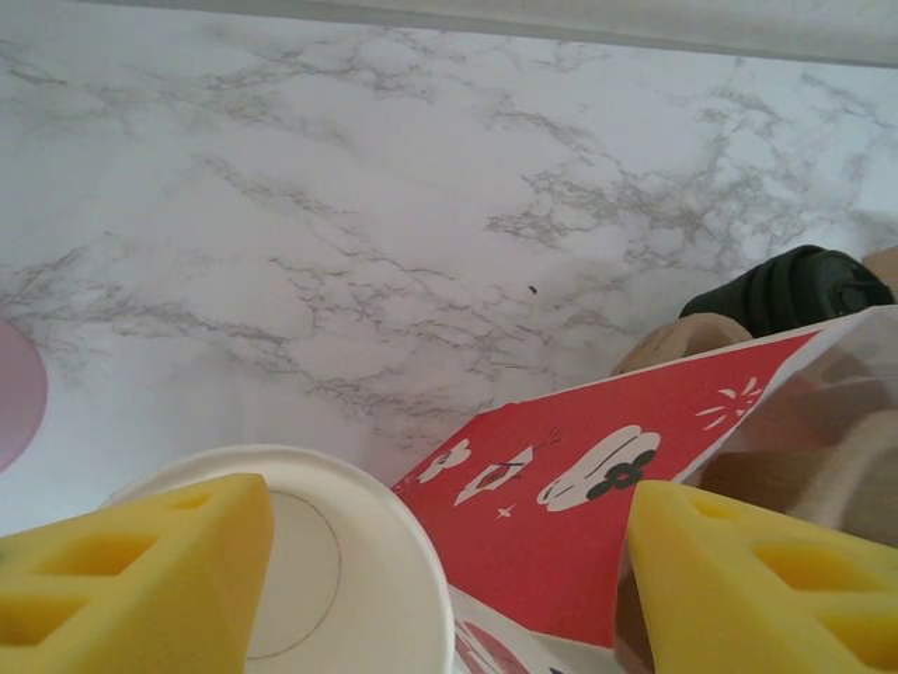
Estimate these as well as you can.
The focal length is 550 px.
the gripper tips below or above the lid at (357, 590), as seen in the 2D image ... above
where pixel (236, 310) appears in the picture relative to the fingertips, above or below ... above
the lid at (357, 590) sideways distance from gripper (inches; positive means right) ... -1.4
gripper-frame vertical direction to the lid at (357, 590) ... down
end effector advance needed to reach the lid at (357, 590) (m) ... 0.059
